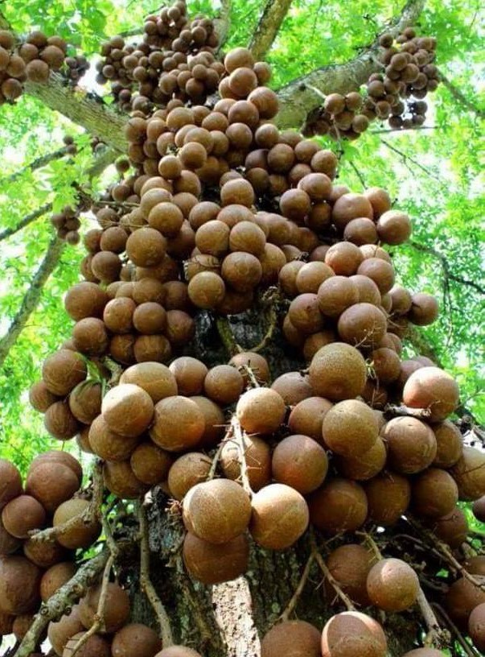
Comparing the large brown fruit at (216, 510) and the spot at pixel (470, 462), the smaller distance from the camera belongs to the large brown fruit at (216, 510).
Comparing the spot at pixel (302, 150) and the spot at pixel (134, 427), the smaller distance from the camera belongs to the spot at pixel (134, 427).
Measured from the camera, the thin twig at (149, 584) is 2.9 m away.
The range from the camera to the spot at pixel (234, 557) is 2.7 m.
The distance of the large brown fruit at (216, 510) from the thin twig at (149, 584) is about 0.5 m.
The Euclidean distance from the spot at pixel (470, 462) to the spot at pixel (134, 427) measures 1.1 m.
